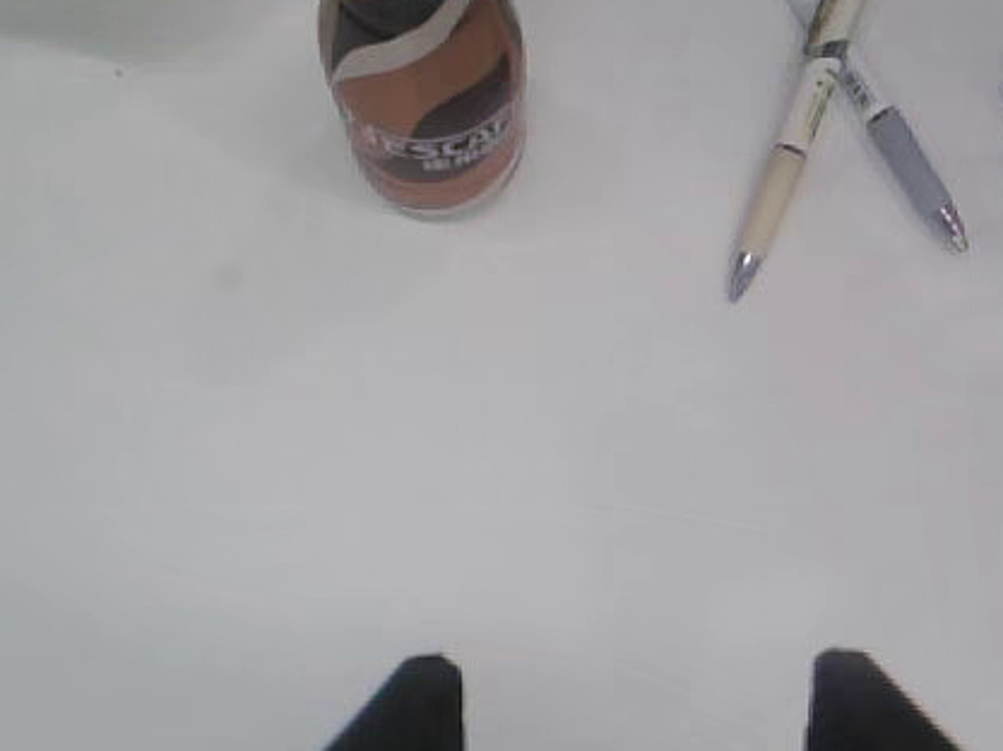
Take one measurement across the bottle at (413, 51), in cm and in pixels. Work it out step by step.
True span: about 5.5 cm
Edge pixels: (323, 54), (523, 48)
Span in pixels = sqrt((523 - 323)^2 + (54 - 48)^2) = 200 px
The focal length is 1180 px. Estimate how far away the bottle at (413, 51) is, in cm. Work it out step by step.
Depth = focal length * true span / span in pixels = 1180 * 5.5 / 200 = 32.5 cm
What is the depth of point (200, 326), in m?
0.395
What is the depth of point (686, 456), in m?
0.399
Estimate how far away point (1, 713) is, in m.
0.371
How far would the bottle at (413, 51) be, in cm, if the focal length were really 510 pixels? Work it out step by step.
Depth = focal length * true span / span in pixels = 510 * 5.5 / 200 = 14.0 cm
